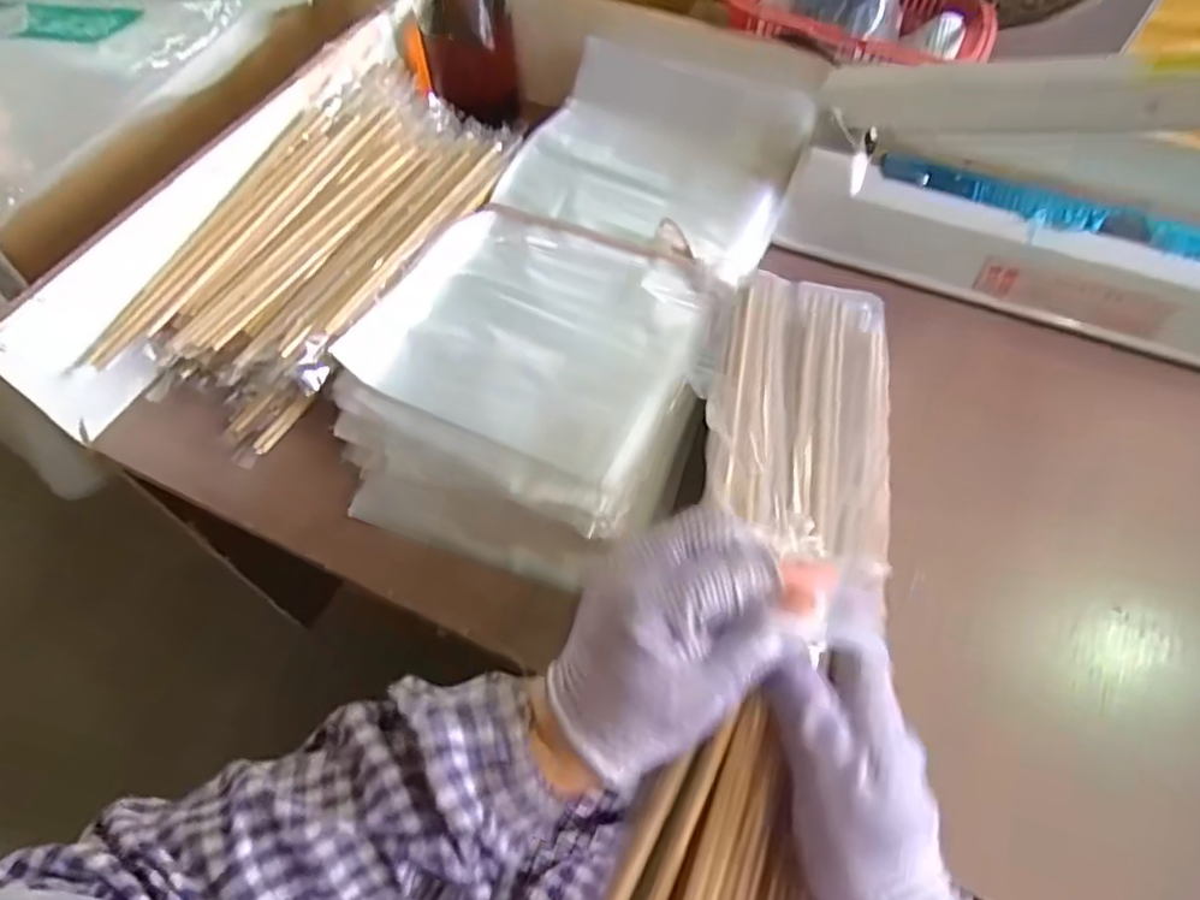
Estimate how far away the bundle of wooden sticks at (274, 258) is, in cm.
55.9
